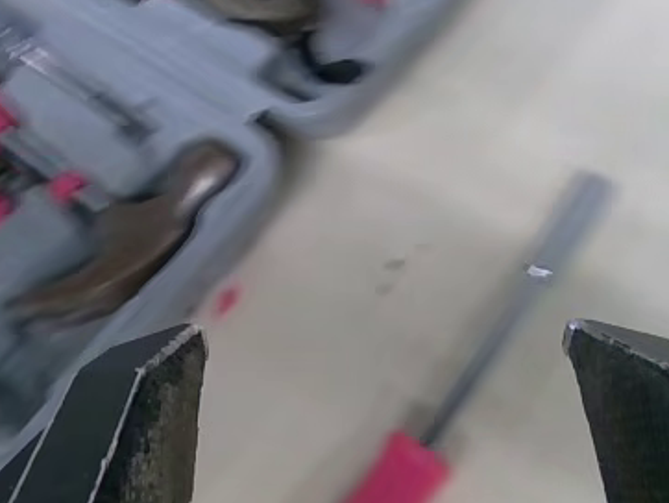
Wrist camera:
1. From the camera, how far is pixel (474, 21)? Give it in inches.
Approx. 9.3 inches
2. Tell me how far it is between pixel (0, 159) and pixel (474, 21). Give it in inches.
Approx. 6.2 inches
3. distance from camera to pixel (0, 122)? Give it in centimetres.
Approx. 23.4 centimetres
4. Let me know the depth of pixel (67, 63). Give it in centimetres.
Approx. 24.1 centimetres
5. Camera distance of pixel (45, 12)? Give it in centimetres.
Approx. 25.1 centimetres
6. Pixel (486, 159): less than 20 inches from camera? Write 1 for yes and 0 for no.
1
